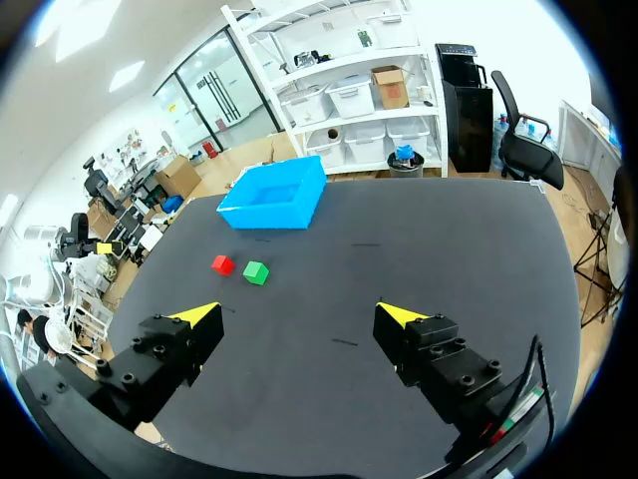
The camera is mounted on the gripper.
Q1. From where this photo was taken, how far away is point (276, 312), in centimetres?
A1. Approximately 31.5 cm

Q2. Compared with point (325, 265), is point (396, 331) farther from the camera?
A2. No

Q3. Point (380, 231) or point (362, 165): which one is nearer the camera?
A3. Point (380, 231)

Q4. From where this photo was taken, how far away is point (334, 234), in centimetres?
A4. Approximately 38.2 cm

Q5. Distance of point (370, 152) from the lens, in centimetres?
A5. Approximately 141.2 cm

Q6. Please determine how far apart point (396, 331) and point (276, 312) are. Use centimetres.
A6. Approximately 26.3 cm

